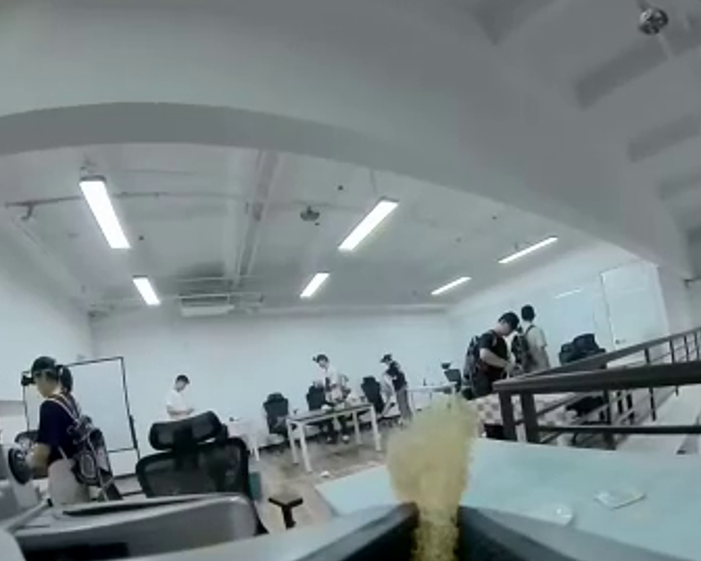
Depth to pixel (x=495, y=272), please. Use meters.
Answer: 5.627 m
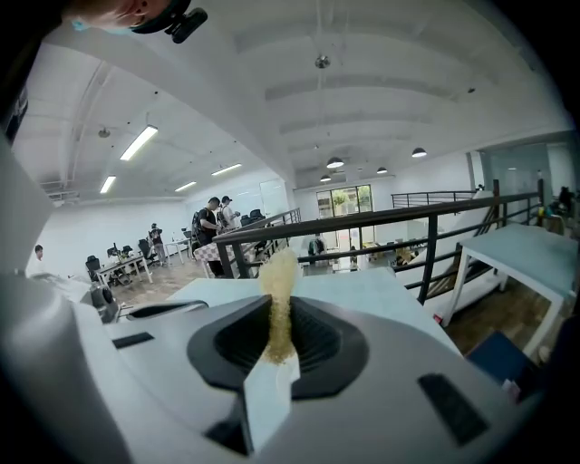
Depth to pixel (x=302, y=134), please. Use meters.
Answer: 3.676 m
